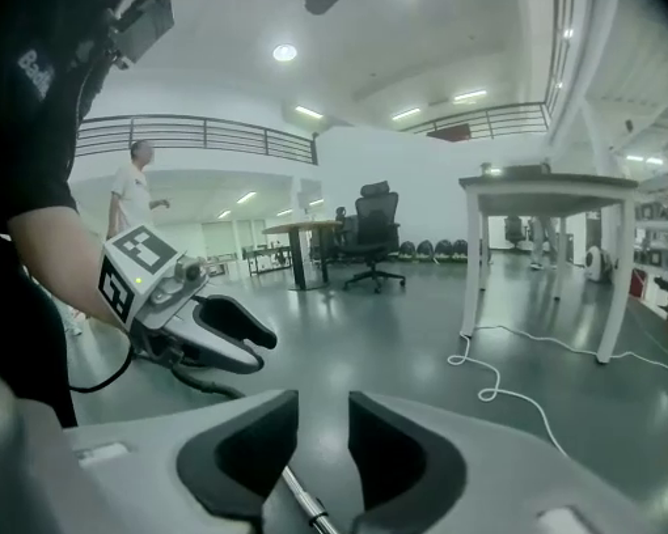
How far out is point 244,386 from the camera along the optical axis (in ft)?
2.216

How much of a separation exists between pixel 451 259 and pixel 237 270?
455.9 cm

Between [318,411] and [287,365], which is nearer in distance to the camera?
[318,411]

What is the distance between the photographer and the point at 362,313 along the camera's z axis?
1.421m

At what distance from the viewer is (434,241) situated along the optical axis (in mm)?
3680

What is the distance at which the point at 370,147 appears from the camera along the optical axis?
4348 millimetres

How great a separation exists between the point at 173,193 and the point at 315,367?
16.608 ft

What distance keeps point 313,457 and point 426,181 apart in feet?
14.590

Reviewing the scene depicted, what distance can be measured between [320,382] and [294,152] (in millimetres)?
5539

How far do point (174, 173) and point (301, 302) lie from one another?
3628 mm

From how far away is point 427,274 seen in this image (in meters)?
2.595

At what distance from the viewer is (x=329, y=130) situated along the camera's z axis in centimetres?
505.8

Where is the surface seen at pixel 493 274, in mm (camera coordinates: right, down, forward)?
(2078, 46, 2211)

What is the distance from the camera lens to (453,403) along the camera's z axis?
0.503 m

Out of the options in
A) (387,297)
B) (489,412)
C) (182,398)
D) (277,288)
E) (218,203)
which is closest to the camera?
(489,412)

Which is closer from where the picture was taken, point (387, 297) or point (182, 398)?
point (182, 398)

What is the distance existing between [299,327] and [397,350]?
663 millimetres

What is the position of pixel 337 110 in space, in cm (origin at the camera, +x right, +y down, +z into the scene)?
(14.6, -447.5, 493.1)

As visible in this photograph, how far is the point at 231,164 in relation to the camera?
3.654 metres

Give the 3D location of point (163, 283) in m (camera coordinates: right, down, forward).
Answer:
(-0.168, 0.012, 0.154)

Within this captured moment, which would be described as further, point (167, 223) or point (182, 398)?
point (167, 223)

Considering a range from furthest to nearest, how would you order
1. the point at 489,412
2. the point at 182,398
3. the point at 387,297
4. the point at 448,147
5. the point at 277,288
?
the point at 448,147
the point at 277,288
the point at 387,297
the point at 182,398
the point at 489,412

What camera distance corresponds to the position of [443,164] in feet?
11.476
